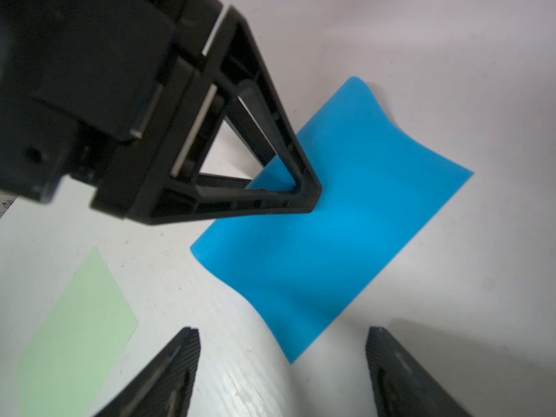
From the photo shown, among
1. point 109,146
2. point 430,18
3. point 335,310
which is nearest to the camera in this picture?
point 109,146

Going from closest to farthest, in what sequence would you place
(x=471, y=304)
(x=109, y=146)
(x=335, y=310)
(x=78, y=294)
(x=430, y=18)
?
(x=109, y=146) < (x=471, y=304) < (x=335, y=310) < (x=430, y=18) < (x=78, y=294)

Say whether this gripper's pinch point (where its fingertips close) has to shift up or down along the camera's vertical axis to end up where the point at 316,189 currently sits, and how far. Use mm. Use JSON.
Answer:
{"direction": "up", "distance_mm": 59}

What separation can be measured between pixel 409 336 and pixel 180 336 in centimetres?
9.0

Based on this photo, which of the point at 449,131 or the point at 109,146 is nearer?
the point at 109,146

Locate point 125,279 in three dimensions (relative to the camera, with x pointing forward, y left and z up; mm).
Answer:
(191, 124, -54)

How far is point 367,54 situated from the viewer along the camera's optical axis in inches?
6.29

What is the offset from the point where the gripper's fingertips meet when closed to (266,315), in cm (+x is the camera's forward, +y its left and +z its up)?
(2.8, 0.7, -0.3)

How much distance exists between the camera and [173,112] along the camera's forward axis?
2.62 inches

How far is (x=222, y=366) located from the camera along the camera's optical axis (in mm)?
125

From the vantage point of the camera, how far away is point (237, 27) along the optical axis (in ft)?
0.23

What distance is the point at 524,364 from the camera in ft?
0.25

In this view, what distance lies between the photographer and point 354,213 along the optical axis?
0.12 m

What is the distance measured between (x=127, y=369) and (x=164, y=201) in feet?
0.46

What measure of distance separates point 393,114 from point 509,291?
9.4 centimetres

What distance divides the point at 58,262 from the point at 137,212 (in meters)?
0.28

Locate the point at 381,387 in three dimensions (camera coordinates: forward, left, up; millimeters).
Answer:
(80, -35, -57)

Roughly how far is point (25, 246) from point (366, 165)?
0.44 metres

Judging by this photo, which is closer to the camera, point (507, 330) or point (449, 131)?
point (507, 330)

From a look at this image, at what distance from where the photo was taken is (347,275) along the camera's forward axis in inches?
4.42

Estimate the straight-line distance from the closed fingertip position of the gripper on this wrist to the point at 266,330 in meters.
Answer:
0.03

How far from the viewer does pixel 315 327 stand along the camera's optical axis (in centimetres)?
11.1

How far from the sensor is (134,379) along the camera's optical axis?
7.0 cm

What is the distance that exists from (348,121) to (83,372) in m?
0.25

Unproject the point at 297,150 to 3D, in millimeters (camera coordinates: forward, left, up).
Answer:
(104, -9, 24)

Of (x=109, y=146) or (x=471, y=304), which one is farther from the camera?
(x=471, y=304)

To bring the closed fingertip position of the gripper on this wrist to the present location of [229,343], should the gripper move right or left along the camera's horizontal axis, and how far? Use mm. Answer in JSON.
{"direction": "left", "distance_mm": 28}
